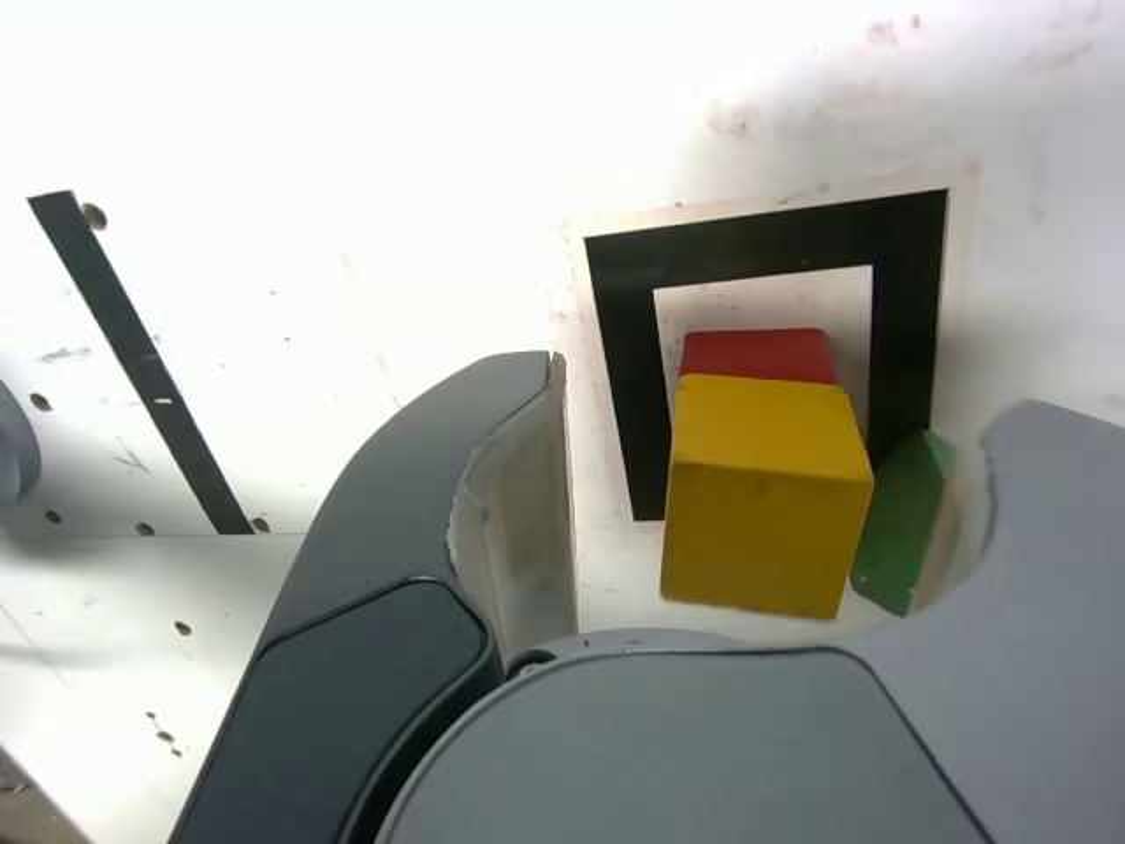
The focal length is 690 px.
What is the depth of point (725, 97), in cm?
17.6
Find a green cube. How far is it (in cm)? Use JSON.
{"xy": [900, 521], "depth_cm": 19.6}
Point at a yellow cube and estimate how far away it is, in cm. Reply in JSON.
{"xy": [765, 494], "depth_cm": 14.1}
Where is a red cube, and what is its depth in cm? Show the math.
Location: (756, 352)
Edges: (683, 351), (834, 356)
Size in the image = √((834 − 683)² + (356 − 351)²) = 151 px
Actual size ≈ 4.0 cm
Distance = focal length × actual size ÷ size in the image = 690 × 4.0 ÷ 151 = 18.3 cm
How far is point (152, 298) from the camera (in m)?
0.247
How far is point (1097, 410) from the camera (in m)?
0.198
